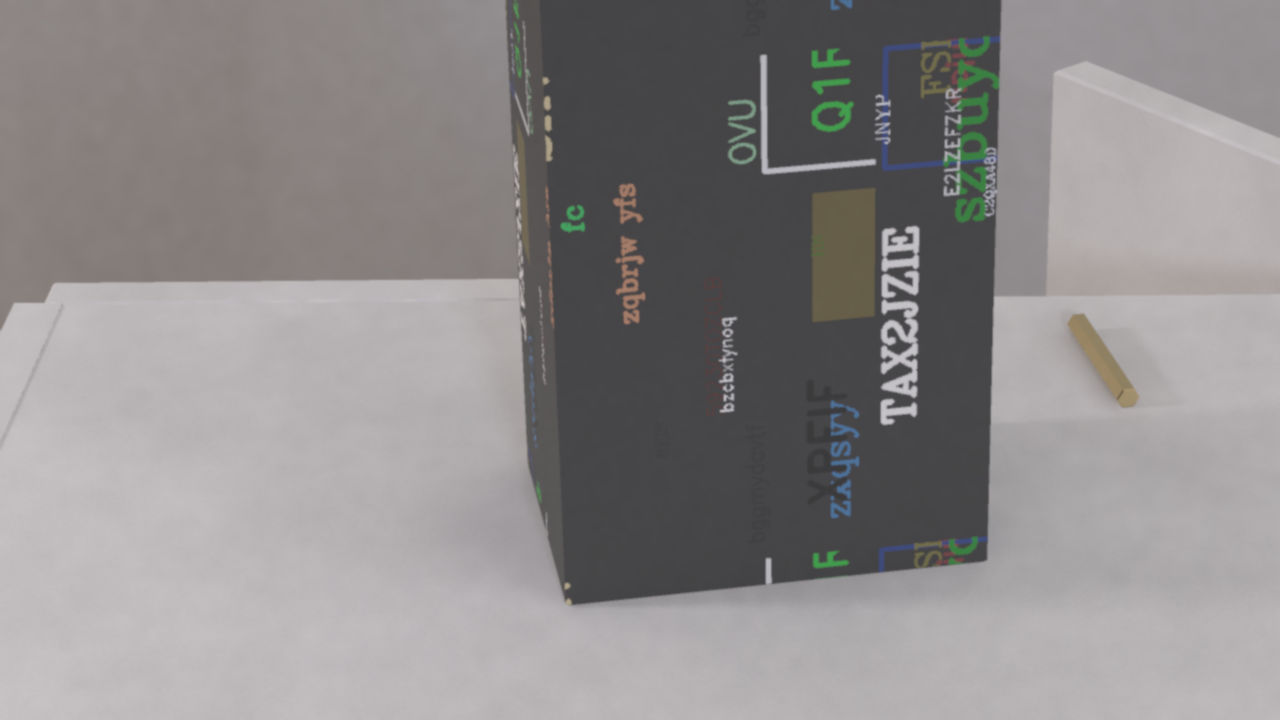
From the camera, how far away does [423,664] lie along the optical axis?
2.317ft

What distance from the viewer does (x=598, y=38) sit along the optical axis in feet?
2.186

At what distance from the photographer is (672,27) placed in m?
0.668

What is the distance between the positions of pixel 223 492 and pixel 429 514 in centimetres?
5.2

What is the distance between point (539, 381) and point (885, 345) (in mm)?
82

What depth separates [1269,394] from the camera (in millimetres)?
809

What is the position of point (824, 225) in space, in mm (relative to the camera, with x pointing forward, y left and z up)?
(694, -40, 29)

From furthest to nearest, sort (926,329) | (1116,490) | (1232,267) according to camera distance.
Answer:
(1232,267) > (1116,490) > (926,329)

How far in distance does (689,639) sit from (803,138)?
11.5 cm

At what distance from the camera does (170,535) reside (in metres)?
0.760

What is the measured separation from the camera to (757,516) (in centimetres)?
72.3

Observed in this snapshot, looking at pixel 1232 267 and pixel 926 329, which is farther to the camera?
pixel 1232 267

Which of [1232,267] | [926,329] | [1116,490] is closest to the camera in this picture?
[926,329]

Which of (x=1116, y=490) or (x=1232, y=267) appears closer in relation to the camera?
(x=1116, y=490)

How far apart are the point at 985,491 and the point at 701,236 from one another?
95mm

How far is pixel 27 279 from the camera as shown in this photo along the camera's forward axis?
393.3cm

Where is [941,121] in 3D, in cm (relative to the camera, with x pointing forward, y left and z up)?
(68.7, -6.4, 5.1)

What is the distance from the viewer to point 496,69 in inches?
142.79

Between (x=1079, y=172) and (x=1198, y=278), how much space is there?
2.19 inches

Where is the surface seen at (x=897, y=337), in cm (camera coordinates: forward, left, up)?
(70.9, -5.7, 0.5)

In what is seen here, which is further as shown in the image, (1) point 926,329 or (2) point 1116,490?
(2) point 1116,490

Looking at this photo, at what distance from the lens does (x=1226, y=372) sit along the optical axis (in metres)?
0.821

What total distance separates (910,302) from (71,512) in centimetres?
21.2
